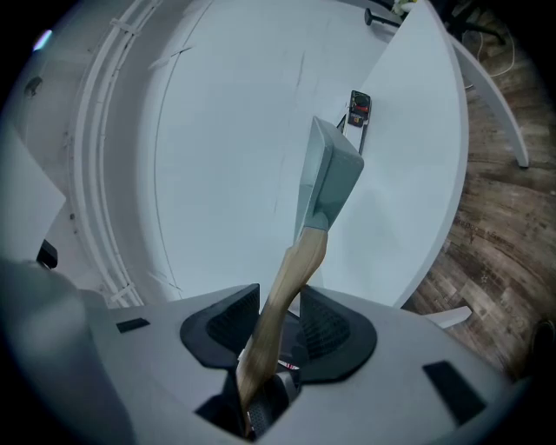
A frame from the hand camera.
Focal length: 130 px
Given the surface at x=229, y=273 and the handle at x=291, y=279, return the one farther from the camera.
The surface at x=229, y=273
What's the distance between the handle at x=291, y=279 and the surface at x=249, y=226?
~31.3 inches
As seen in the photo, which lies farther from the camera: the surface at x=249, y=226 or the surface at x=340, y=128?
The surface at x=249, y=226
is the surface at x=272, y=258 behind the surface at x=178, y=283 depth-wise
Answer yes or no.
No
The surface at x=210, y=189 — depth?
~32.7 inches
